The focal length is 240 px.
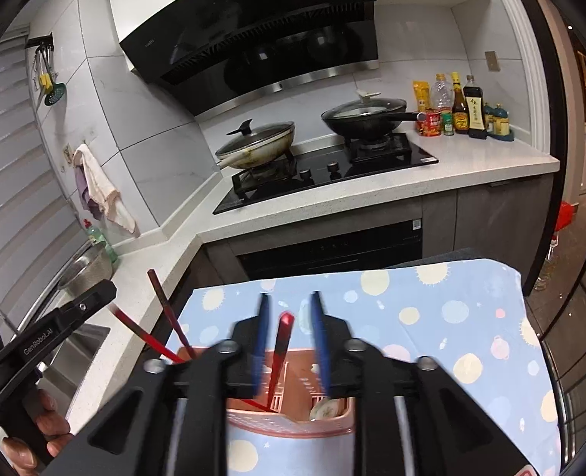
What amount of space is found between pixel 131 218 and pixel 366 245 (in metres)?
0.79

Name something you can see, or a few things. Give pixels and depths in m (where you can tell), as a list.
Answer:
- pink slotted holder (288, 422): 0.168 m
- blue dotted tablecloth (441, 311): 0.311 m
- white spoon (324, 410)

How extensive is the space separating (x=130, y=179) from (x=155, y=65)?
0.46 metres

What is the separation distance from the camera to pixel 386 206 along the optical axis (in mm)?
602

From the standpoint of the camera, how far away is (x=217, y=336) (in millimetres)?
408

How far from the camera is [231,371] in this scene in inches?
2.75

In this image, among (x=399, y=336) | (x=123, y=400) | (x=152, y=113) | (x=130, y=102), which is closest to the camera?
(x=123, y=400)

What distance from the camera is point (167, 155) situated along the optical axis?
0.81 metres

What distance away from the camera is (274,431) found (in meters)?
0.22

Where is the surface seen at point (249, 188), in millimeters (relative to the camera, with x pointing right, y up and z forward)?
(-157, 180, 848)

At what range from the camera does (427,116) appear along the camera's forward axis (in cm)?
76.9

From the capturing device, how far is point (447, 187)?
20.95 inches

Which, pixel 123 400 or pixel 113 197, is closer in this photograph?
pixel 123 400

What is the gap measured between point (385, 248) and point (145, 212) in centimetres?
78.2

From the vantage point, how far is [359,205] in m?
0.60

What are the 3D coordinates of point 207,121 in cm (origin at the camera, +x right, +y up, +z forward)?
(-42.8, 59.3, 104.5)

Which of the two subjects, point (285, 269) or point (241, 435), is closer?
point (241, 435)

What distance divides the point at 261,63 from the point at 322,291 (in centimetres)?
90.0
